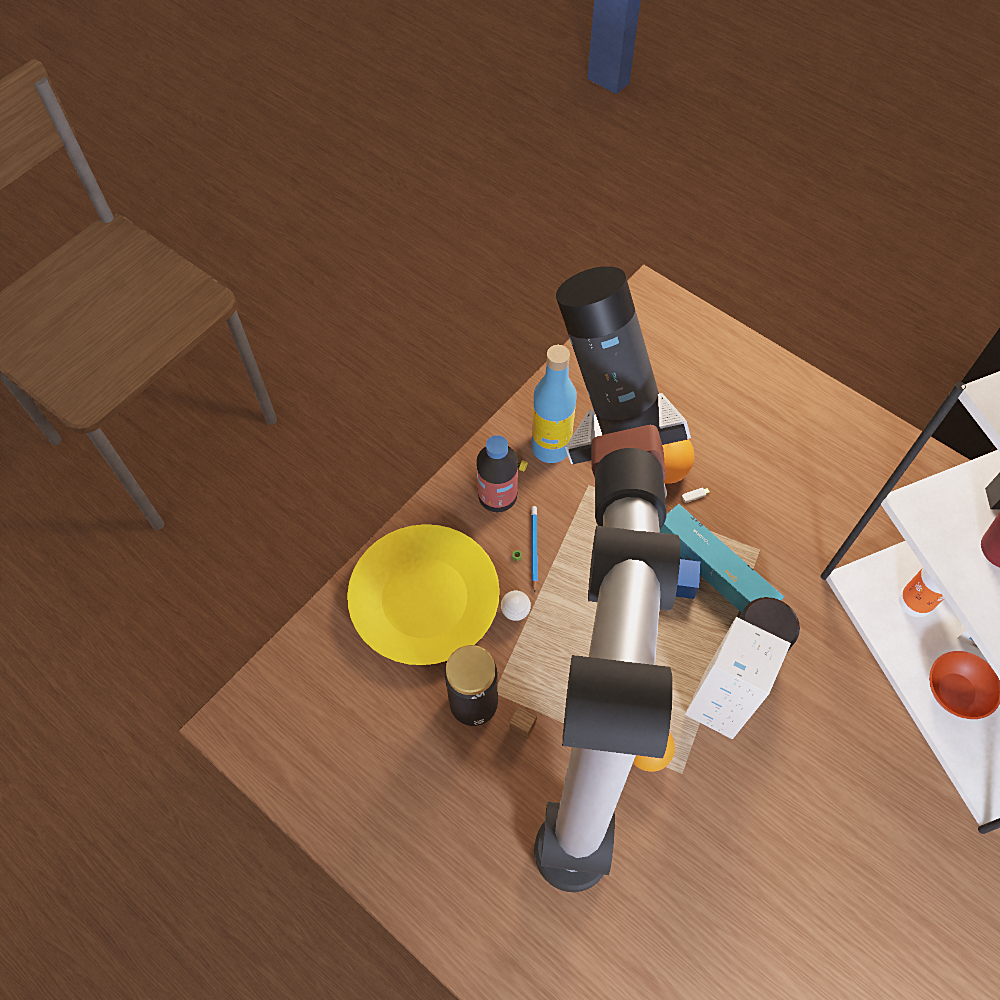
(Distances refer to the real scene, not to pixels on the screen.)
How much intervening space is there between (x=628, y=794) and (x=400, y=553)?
0.451m

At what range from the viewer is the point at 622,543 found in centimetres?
87.5

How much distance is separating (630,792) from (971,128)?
2610 mm

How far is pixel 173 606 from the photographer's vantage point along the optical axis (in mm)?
2210

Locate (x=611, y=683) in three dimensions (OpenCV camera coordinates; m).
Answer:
(0.084, 0.138, 0.725)

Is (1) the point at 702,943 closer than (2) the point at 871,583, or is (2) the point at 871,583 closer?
(1) the point at 702,943

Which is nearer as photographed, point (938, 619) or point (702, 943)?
point (702, 943)

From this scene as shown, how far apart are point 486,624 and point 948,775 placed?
62.3 cm

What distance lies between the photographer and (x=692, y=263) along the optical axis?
2.691 meters

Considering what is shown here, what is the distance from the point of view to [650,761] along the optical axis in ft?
3.929

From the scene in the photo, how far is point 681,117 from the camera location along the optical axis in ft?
9.745

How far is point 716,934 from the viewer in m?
1.148

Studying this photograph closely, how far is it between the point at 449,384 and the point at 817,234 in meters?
1.152

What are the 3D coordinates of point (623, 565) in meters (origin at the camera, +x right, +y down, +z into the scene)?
(0.110, 0.058, 0.863)

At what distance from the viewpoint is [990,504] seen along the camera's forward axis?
45.08 inches

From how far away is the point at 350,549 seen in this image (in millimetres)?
2277

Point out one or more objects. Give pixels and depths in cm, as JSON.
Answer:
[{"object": "bowl", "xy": [965, 685], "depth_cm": 127.2}, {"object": "bottle", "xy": [610, 349], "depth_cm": 101.9}]

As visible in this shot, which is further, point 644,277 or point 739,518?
point 644,277
